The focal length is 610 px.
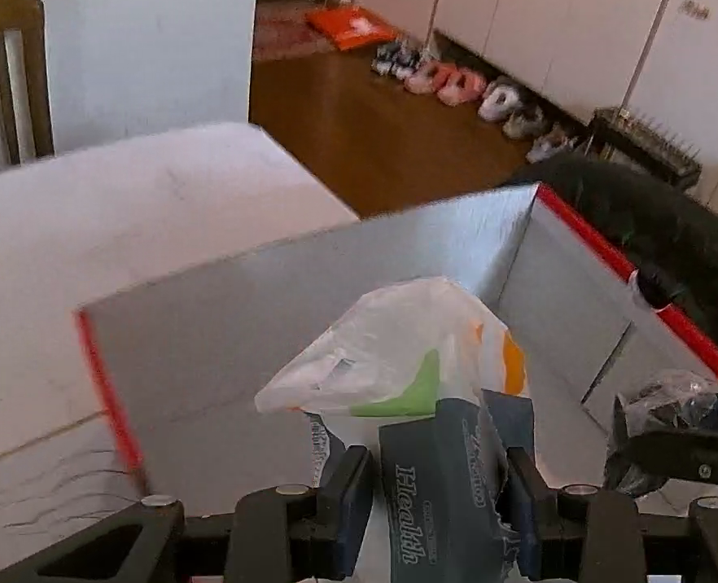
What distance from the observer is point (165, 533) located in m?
0.084

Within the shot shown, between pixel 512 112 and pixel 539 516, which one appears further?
pixel 512 112

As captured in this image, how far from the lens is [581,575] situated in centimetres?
7.0

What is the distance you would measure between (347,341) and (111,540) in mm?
79

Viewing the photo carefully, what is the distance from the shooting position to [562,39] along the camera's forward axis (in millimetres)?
1921

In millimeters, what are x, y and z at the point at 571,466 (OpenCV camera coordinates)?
(128, 106, 343)

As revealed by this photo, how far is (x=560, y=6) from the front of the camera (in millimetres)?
1869

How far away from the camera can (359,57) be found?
2.579 meters

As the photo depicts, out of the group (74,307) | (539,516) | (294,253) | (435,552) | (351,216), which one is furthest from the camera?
(351,216)

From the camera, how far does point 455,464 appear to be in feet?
0.390

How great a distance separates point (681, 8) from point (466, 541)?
6.223 ft

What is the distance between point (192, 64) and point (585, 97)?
53.26 inches

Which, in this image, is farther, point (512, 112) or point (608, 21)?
point (512, 112)

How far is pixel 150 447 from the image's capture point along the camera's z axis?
0.319 meters

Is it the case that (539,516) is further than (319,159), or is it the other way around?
(319,159)

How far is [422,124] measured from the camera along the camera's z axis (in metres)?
2.199

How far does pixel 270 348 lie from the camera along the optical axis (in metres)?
0.342

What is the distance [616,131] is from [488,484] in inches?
70.95

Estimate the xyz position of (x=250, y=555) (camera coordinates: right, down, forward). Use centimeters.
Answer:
(-1.6, 3.7, 8.0)

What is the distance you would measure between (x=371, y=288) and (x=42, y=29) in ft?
2.795

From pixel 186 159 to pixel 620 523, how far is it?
0.510 meters

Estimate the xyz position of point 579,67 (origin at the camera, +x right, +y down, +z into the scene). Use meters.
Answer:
(0.738, -0.783, 1.899)

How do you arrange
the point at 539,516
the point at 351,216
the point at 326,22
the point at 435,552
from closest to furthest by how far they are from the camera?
the point at 539,516 < the point at 435,552 < the point at 351,216 < the point at 326,22
